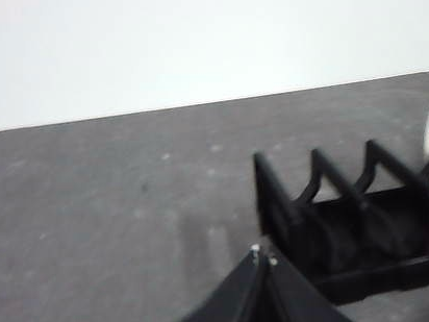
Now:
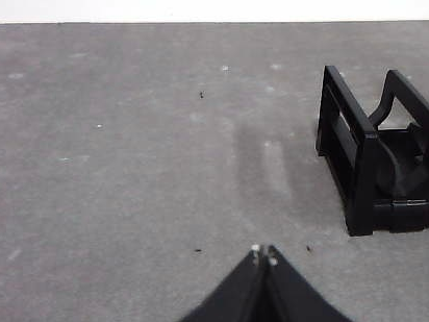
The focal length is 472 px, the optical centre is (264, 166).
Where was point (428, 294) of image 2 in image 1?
out of view
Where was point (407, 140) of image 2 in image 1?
[342, 208]
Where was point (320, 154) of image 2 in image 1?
[263, 233]
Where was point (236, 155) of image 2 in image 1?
[182, 247]
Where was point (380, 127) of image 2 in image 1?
[316, 200]
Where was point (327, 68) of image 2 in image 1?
[255, 155]
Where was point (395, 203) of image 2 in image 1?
[334, 276]
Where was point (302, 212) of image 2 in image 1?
hidden
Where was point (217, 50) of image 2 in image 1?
[157, 139]
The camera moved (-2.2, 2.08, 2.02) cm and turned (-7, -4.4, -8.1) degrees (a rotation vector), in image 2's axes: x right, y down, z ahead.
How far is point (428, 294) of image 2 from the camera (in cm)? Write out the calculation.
Match in image 1: out of view, so can't triangulate
Depth ≈ 28.1 cm
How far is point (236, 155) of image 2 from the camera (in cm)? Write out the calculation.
Match in image 1: (182, 247)
Lens distortion: small
Corrected for the turn = (182, 247) rotated by (7, 4.4, 8.1) degrees = (213, 179)
Parallax in y = 179 − 155 = 24 px
Pixels from centre = 179 − 166 = 13 px
Depth = (focal length × move down − pixels from centre × move ahead) ÷ parallax = (472 × 2.08 − 13 × 2.02) ÷ 24 = (981.76 − 26.26) ÷ 24 = 955.5 ÷ 24 = 39.8 cm
